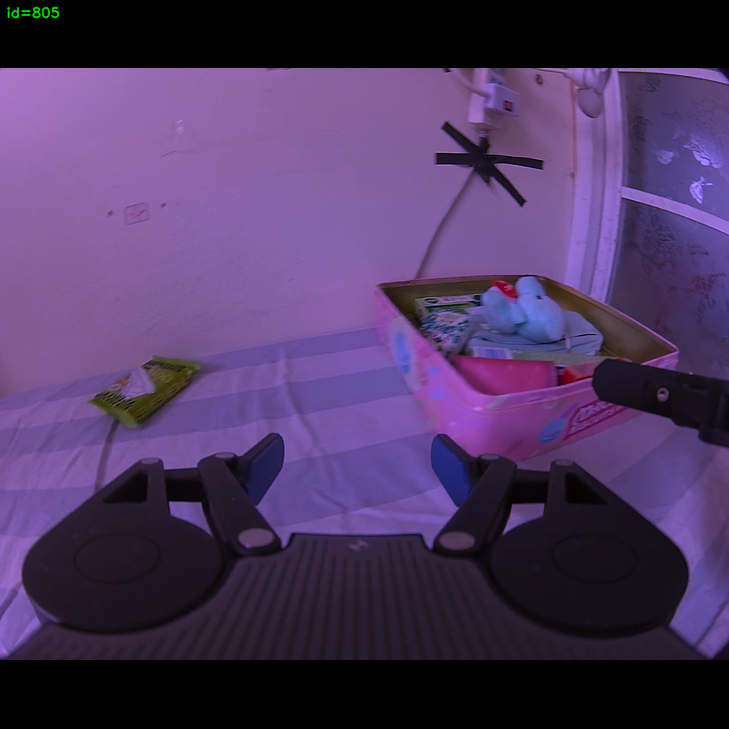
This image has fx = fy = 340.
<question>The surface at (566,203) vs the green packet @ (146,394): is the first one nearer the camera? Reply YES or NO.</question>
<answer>NO</answer>
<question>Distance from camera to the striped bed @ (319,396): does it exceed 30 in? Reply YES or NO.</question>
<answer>NO</answer>
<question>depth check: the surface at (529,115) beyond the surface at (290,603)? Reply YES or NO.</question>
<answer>YES</answer>
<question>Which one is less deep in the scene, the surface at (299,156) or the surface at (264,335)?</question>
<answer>The surface at (299,156)</answer>
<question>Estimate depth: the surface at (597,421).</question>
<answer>9.9 in</answer>
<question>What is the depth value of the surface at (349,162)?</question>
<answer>15.5 in</answer>
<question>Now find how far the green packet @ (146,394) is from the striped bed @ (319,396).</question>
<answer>7.6 in</answer>
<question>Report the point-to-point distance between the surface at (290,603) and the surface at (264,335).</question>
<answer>17.9 in</answer>
